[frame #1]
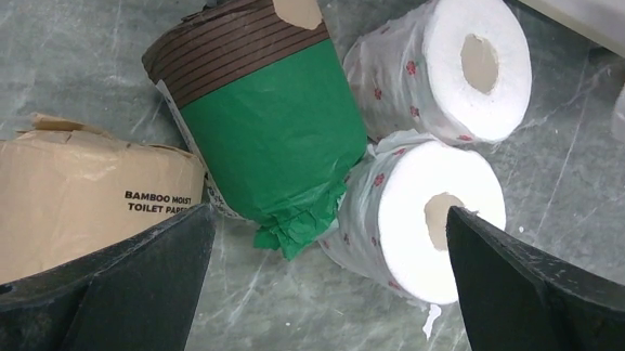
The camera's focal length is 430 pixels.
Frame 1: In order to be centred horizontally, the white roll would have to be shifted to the left.
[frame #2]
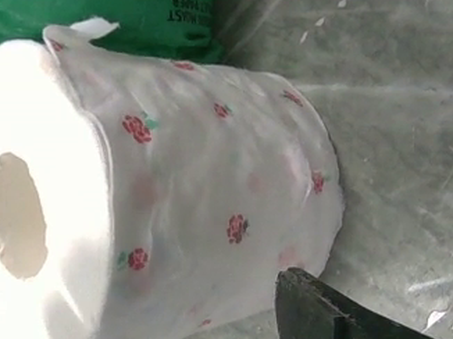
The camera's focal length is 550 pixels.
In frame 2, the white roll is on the left.
